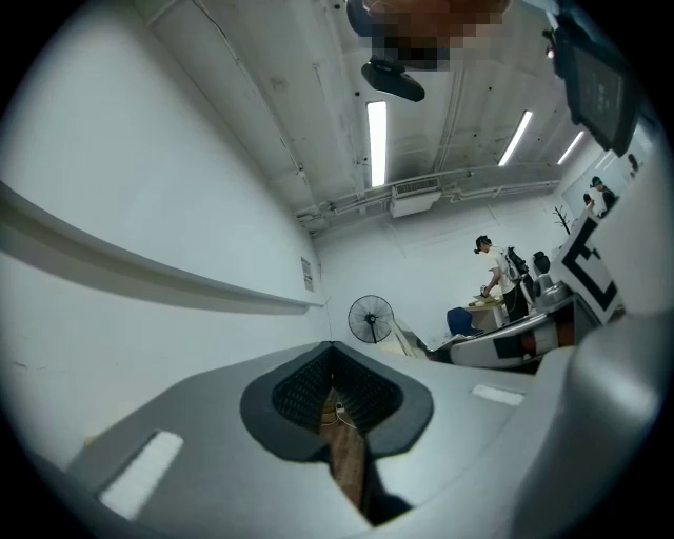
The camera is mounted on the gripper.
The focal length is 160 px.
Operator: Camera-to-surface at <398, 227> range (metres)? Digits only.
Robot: 3.34
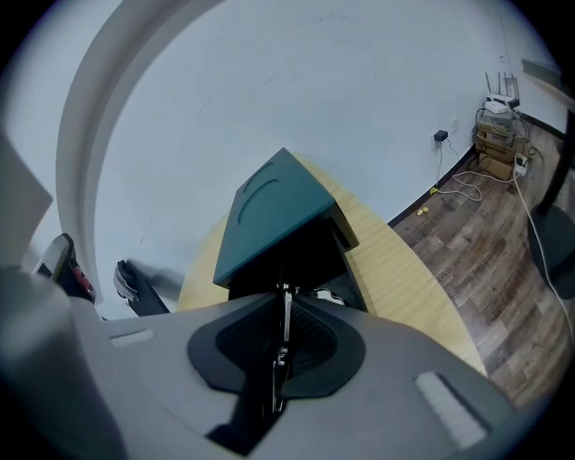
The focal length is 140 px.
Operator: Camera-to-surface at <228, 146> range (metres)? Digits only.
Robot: 0.40
